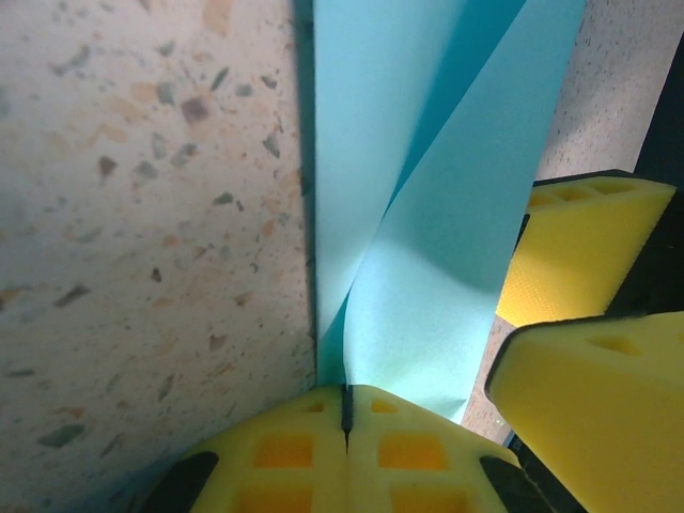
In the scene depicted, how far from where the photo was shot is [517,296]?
0.386 feet

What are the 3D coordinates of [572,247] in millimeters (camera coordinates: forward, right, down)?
(112, 63, -2)

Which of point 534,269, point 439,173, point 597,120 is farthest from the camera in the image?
point 597,120

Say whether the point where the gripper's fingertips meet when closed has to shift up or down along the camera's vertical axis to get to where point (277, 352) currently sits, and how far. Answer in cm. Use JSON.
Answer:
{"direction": "up", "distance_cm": 1.7}

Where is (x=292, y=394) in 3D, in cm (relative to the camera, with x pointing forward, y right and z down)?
(8.2, -1.0, 2.7)

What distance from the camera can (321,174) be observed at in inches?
2.59

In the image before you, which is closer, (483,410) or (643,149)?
(483,410)

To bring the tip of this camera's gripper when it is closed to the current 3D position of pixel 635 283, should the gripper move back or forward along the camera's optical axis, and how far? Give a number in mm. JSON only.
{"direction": "forward", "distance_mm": 26}

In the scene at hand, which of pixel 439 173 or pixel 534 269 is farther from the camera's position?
pixel 534 269

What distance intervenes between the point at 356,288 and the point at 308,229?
0.019 m

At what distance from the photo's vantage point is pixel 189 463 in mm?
60

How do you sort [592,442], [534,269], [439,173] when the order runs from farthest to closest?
[534,269] > [439,173] > [592,442]

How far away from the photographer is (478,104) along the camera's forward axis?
0.272ft

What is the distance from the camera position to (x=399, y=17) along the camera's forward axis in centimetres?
6.5

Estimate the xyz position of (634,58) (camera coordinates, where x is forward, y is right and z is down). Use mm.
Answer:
(251, 178, -120)

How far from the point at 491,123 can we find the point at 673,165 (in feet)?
1.886

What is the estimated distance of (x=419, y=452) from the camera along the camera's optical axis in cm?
6.9

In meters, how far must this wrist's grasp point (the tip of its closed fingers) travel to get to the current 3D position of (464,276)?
0.042

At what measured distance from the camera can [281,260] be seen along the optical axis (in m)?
0.067

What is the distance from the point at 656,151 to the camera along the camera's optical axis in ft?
1.690

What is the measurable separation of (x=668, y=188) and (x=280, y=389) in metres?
0.113

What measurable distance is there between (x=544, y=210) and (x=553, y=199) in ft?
0.035

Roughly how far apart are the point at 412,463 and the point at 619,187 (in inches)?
3.89

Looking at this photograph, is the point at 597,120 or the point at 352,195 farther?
the point at 597,120

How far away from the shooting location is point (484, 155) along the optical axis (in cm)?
8.8

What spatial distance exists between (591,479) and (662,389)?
0.019 m

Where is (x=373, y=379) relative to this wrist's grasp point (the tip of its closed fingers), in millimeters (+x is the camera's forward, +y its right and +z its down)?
(5, 6, -5)
